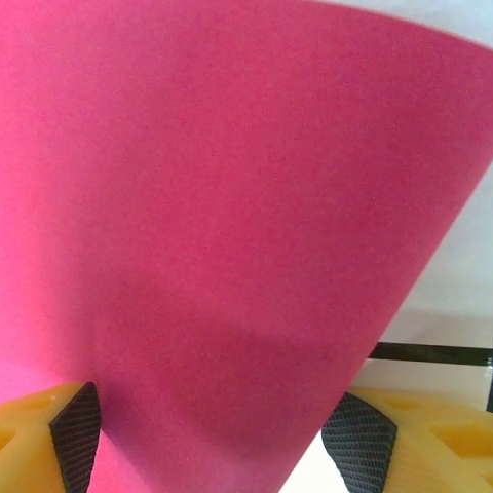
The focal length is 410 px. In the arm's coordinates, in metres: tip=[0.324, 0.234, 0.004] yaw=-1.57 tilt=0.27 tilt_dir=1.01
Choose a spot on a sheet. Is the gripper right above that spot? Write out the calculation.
Sheet: at (222, 205)
Where the gripper would land: (220, 400)
Error right in the image ≈ 0.004 m
Error up in the image ≈ 0.048 m
Image right, in the arm's axes = (cos(yaw), sin(yaw)) = (cos(-1.57), sin(-1.57)) = (0.001, -1.000)
Image up, in the arm's axes = (-sin(yaw), cos(yaw)) = (1.000, 0.001)
Move = error right × image right + error up × image up = 0.004 × (0.001, -1.000) + 0.048 × (1.000, 0.001) = (0.048, -0.004) m
Target = tip + move = (0.324, 0.234) + (0.048, -0.004) = (0.372, 0.230) m
Distance to move = √(0.048² + (-0.004)²) = 0.048 m
Lined up (within 0.02 m)? 0.048 ≥ 0.02, so no
